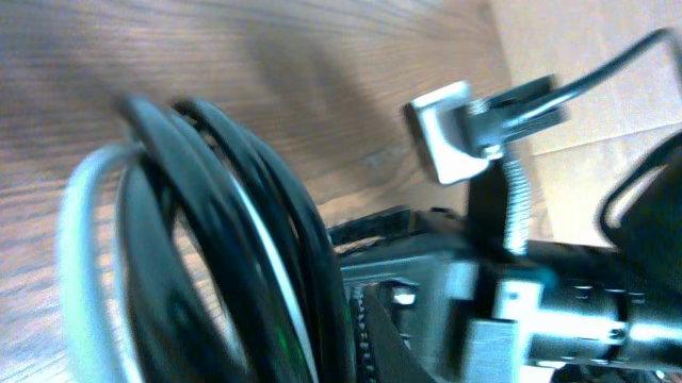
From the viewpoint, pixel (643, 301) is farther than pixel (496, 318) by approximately 2.4 cm.
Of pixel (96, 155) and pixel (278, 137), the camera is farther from pixel (278, 137).
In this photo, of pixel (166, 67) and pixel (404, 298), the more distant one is pixel (166, 67).
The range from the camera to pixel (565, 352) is 14.4 cm.
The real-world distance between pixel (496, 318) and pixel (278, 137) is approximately 24.2 cm.
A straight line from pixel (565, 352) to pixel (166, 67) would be 29.5 cm long.
